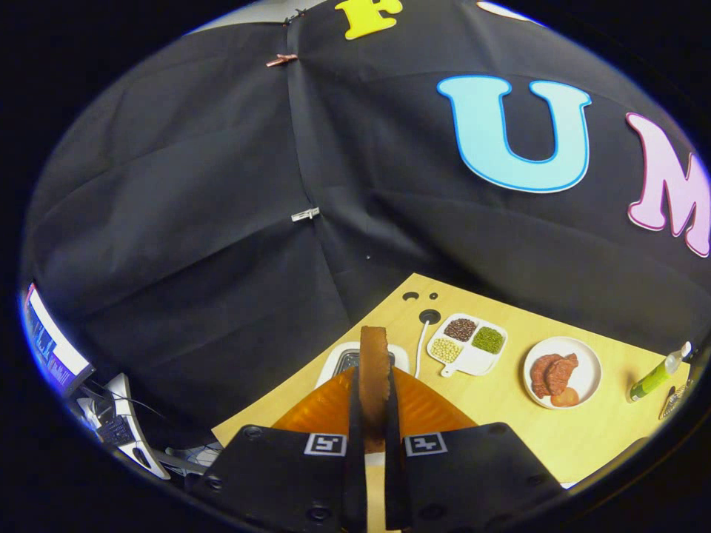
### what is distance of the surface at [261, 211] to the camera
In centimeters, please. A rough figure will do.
Approximately 74 cm.

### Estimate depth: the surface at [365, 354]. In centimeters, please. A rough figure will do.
Approximately 13 cm.

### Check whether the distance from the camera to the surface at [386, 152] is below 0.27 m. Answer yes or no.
No.

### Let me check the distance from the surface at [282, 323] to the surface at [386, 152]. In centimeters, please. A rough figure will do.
Approximately 76 cm.

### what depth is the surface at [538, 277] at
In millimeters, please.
Approximately 491 mm.

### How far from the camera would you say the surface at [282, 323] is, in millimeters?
Approximately 884 mm.

